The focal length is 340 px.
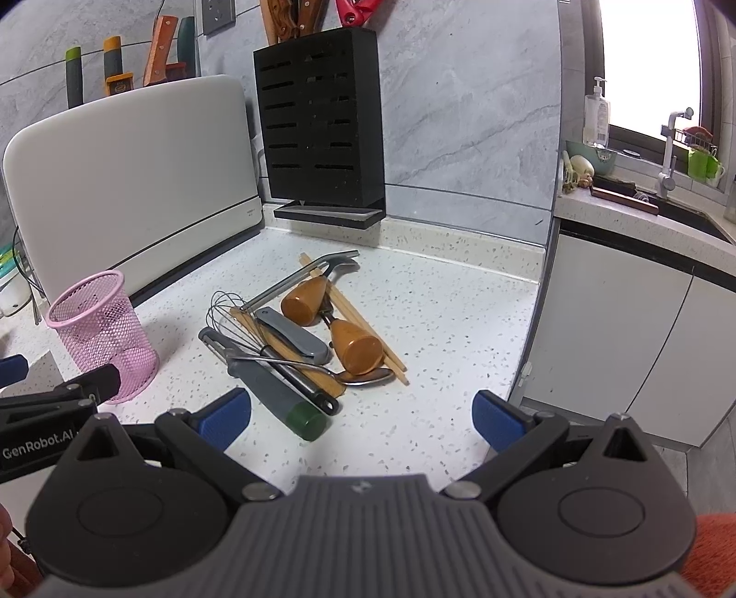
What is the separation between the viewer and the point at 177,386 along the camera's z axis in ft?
0.910

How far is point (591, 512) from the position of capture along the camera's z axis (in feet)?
0.133

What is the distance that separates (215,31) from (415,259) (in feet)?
1.765

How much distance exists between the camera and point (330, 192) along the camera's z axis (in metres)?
0.427

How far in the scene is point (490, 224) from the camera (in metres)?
0.391

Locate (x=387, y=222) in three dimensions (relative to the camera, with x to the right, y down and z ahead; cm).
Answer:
(3.2, -11.5, 45.6)

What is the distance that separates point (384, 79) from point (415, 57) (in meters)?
0.050

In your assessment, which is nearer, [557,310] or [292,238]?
[292,238]

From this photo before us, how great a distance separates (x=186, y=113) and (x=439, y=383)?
18.20 inches

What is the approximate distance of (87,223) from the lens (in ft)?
1.002

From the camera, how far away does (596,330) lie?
0.808 meters

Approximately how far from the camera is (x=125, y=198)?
34.3cm

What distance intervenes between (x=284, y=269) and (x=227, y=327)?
0.134 m

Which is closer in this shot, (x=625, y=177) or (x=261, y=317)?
(x=261, y=317)

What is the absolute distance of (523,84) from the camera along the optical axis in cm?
27.9

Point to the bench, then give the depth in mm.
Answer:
(437, 322), 334 mm

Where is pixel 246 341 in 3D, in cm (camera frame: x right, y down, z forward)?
(-11.4, 3.2, 32.4)

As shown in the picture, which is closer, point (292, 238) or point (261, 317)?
point (261, 317)
